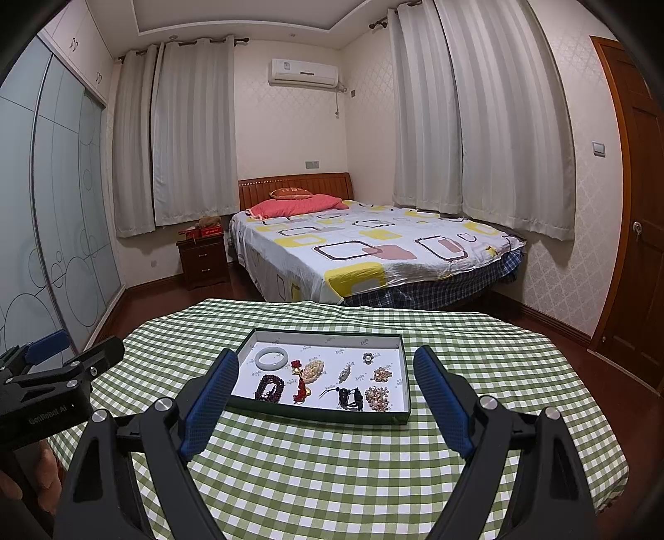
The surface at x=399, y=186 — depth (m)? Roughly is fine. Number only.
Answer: 2.17
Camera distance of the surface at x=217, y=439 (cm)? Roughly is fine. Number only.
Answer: 32
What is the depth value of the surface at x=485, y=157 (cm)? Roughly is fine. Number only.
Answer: 132
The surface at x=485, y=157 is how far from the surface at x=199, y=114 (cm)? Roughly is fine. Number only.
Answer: 255
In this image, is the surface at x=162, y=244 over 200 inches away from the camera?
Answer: No.
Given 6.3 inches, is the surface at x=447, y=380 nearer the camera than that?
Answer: Yes.
